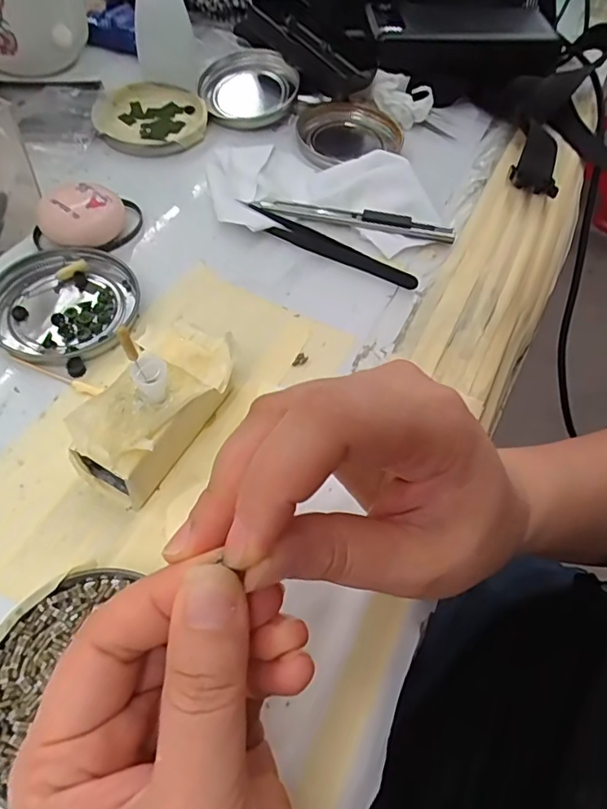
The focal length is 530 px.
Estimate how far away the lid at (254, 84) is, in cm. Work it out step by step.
Edges: (197, 88), (299, 88)
Real span: about 7.8 cm
Apparent span = 299 - 197 = 102 px
Distance = focal length * real span / apparent span = 530 * 7.8 / 102 = 40.5 cm
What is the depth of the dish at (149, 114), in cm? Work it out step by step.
Edges: (91, 118), (207, 118)
Real span: about 8.5 cm
Apparent span = 207 - 91 = 116 px
Distance = focal length * real span / apparent span = 530 * 8.5 / 116 = 38.8 cm
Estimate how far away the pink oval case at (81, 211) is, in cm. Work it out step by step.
Edges: (36, 214), (125, 214)
Real span: about 5.3 cm
Apparent span = 125 - 36 = 89 px
Distance = focal length * real span / apparent span = 530 * 5.3 / 89 = 31.6 cm
